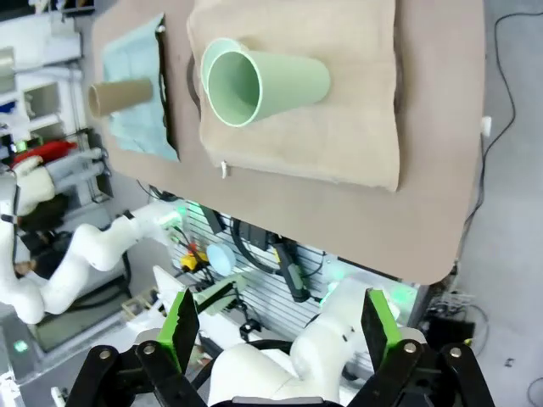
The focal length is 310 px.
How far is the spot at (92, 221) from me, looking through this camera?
158.3 in
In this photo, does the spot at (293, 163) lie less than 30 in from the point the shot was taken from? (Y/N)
Y
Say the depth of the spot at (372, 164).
15.7 in
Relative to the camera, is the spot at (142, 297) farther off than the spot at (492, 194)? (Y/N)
Y
